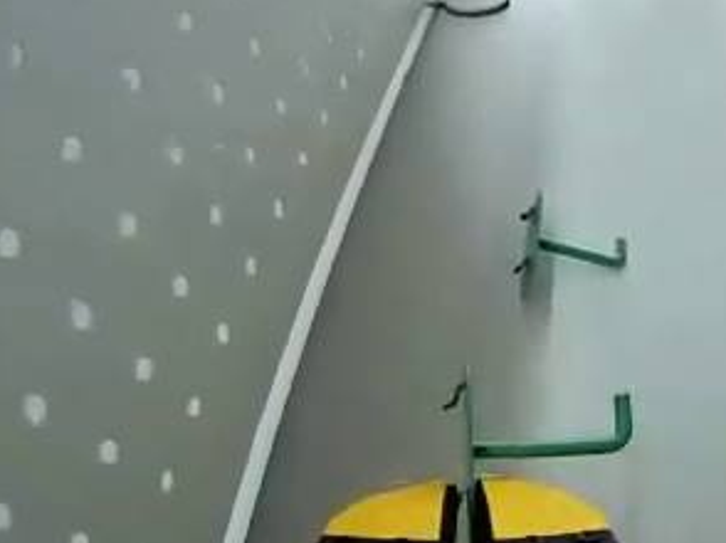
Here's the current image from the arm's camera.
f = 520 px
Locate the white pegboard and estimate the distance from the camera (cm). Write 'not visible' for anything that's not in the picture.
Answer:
28,129, 8.9 cm
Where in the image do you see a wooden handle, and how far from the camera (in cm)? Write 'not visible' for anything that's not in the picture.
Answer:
not visible
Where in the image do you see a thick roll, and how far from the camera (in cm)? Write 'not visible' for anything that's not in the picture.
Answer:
not visible
